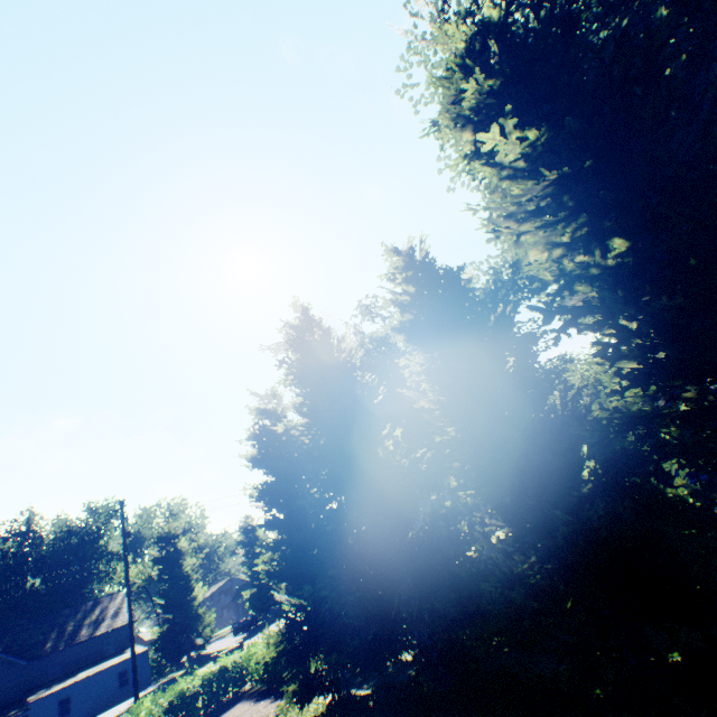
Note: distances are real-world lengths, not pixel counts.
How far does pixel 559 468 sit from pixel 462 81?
10780 mm

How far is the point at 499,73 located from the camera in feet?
27.7

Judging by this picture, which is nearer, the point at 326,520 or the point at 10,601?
the point at 326,520

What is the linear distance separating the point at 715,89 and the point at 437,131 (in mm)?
7458

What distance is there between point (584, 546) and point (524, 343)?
28398 millimetres

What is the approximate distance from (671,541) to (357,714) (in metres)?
10.3

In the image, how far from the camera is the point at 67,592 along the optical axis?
157 ft

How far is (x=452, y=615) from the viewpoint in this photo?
10789 mm

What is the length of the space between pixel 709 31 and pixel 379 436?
20.3m

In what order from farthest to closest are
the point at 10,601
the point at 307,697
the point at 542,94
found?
the point at 10,601 → the point at 307,697 → the point at 542,94

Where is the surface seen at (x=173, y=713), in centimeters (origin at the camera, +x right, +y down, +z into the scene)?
(-901, 1723, 1742)

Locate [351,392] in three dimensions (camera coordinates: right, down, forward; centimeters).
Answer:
(-26, 123, 1295)

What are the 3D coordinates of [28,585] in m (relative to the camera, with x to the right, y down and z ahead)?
(-42.85, 29.47, 46.56)

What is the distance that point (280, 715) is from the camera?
1370 centimetres

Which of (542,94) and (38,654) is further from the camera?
(38,654)

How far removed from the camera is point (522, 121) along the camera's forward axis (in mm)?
8867

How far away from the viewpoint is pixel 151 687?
37.6 metres

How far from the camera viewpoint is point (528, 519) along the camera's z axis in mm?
8328

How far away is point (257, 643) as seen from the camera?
63.5 feet

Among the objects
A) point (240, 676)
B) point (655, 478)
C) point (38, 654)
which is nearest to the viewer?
point (655, 478)

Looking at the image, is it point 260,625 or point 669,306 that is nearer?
point 669,306

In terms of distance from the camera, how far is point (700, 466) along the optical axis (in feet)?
17.0

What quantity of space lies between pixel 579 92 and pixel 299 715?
20361 mm
